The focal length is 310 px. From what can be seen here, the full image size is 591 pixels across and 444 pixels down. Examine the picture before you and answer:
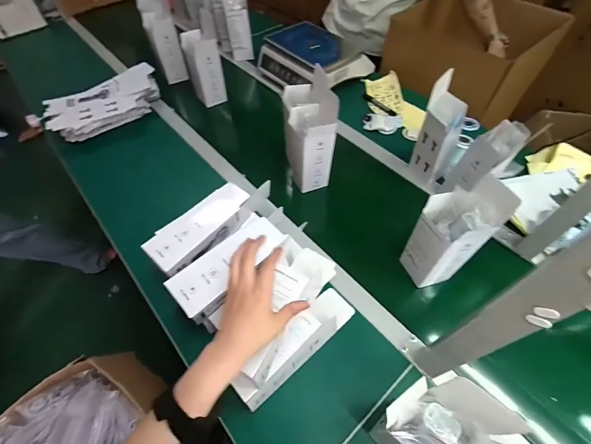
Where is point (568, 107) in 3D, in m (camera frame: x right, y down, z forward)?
(1.382, -0.580, 1.551)

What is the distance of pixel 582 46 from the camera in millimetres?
1415

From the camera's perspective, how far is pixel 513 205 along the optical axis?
17.39 inches

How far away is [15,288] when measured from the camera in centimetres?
127.0

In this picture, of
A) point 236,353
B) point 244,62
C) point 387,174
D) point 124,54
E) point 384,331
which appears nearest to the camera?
point 236,353

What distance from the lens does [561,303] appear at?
255 mm

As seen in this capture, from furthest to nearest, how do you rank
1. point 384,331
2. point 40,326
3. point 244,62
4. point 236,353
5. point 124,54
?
point 124,54 > point 40,326 > point 244,62 > point 384,331 > point 236,353

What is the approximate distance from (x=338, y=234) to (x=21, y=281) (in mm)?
1358

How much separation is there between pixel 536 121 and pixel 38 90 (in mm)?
2353

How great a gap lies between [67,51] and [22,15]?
0.23 m

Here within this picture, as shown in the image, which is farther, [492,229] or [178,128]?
[178,128]

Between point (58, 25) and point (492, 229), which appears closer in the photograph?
point (492, 229)

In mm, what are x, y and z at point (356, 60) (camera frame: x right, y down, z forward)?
(197, -519, 983)

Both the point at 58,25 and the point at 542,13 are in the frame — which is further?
the point at 58,25

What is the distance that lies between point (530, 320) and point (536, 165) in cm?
68.0

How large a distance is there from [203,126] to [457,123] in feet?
2.72

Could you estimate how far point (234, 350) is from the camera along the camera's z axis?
0.34 meters

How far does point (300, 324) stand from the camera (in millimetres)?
506

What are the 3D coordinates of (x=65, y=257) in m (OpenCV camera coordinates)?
(-1.038, 0.161, 1.384)

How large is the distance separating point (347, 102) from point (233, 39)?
467mm

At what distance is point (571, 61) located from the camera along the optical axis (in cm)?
147.7

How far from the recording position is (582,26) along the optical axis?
138.4 cm

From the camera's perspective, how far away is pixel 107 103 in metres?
0.88
